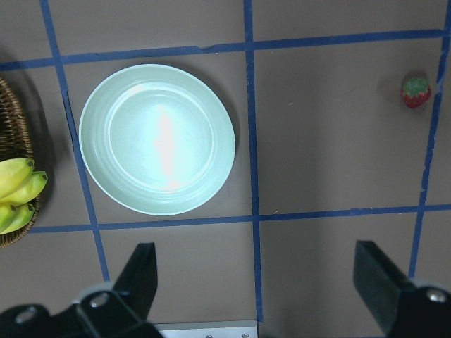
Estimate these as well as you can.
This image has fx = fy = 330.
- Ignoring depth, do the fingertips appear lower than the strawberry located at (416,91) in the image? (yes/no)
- Yes
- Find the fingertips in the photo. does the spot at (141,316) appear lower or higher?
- Lower
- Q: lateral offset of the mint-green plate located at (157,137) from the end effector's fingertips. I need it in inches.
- 4.5 inches left
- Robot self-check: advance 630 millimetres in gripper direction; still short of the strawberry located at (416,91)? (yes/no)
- No
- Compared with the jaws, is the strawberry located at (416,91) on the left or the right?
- Right
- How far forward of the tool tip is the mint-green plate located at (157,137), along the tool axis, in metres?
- ~0.282 metres
